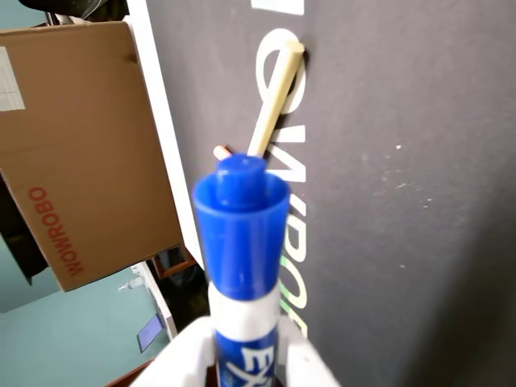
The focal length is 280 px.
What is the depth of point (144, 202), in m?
0.494
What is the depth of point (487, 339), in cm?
9.1
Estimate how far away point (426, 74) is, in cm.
8.3
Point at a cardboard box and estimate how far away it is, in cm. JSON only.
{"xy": [80, 145], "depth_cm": 41.5}
